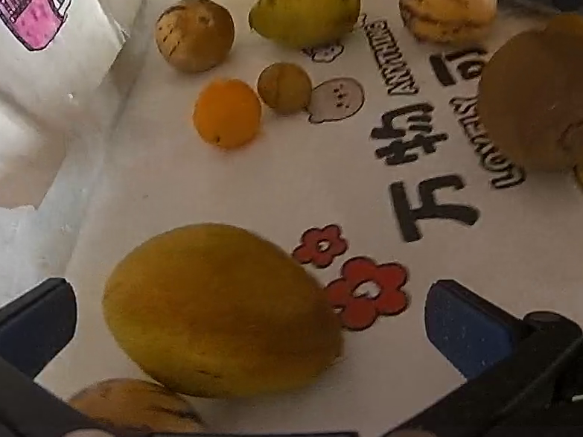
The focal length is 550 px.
Would a person facing the camera see the striped fruit @ column 133, row 405 to the left of the kiwi? -> No.
In image terms, which way, left or right, should the gripper shift to go from the kiwi over to the yellow-brown mango? -> Left.
Seen from the camera, which direction should I sweep my arm to get from the striped fruit @ column 133, row 405 over to the yellow-brown mango: left or right? -> Right.
